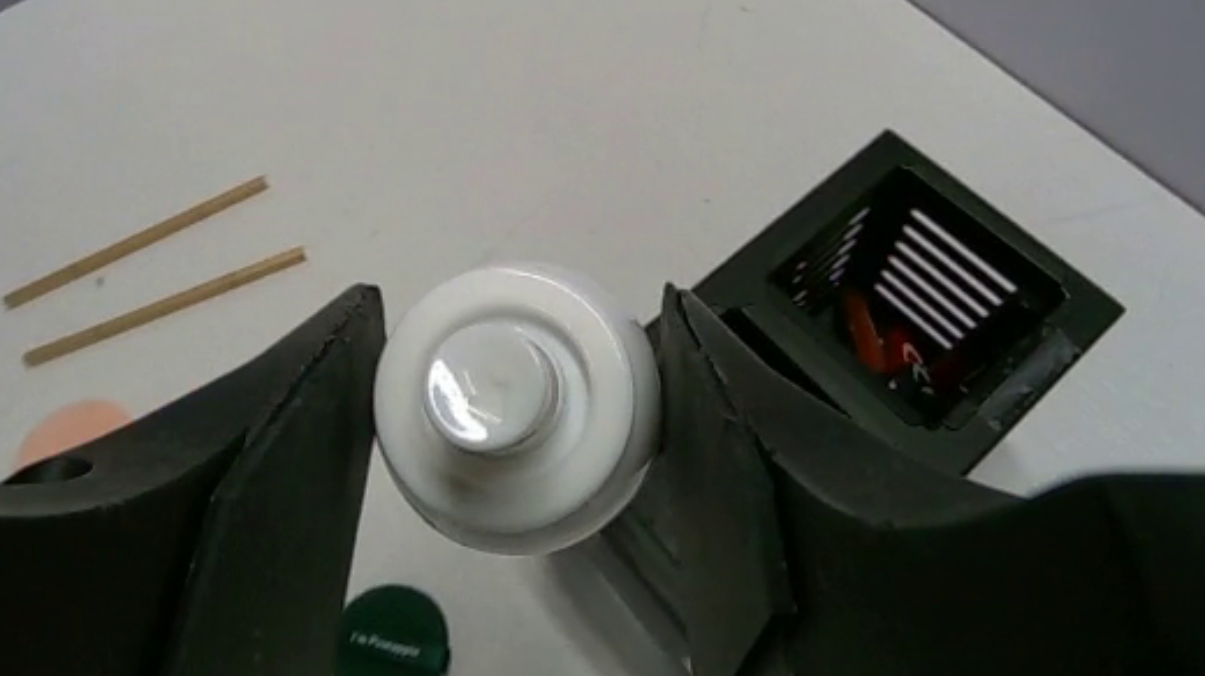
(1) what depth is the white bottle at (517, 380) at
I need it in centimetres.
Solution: 11.4 cm or so.
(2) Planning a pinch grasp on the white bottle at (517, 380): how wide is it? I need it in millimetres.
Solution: Something like 39 mm.
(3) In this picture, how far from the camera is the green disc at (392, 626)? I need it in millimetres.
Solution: 388 mm or so.
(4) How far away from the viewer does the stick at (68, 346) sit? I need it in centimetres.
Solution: 47.6 cm or so.
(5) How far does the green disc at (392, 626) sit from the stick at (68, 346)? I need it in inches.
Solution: I get 9.2 in.
